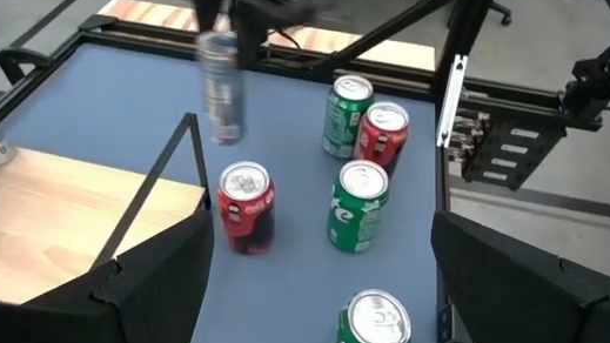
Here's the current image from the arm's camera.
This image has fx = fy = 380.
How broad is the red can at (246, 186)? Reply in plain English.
6.0 centimetres
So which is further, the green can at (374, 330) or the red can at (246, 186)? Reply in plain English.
The more distant is the red can.
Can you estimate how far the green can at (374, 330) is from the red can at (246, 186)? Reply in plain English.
I'd say 19.3 centimetres.
